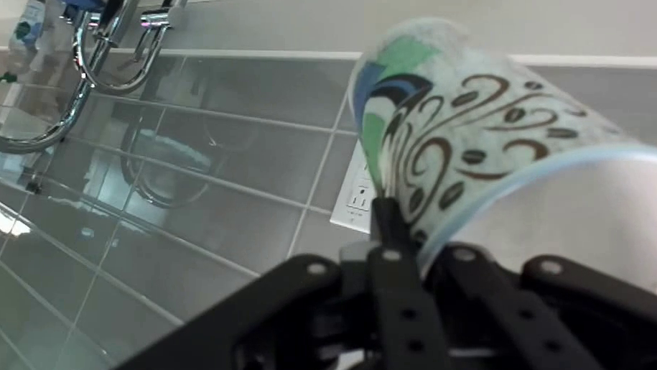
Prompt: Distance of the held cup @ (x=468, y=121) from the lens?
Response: The depth is 14.3 cm.

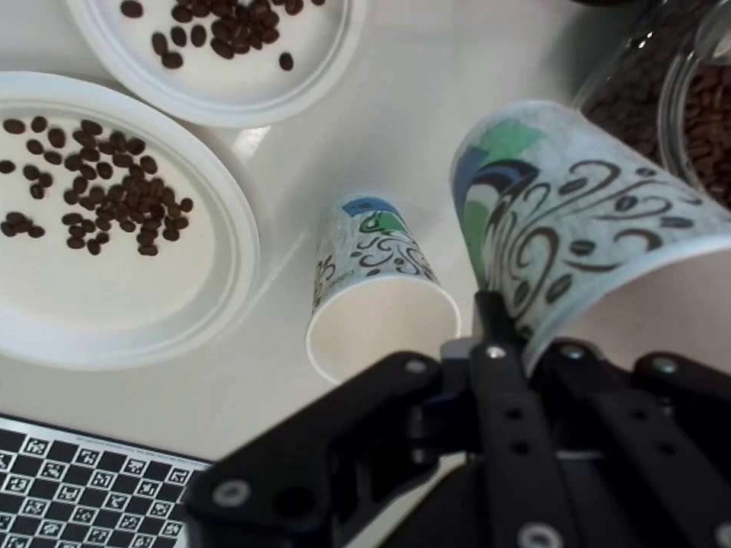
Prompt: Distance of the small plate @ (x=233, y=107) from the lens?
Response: The depth is 32.3 cm.

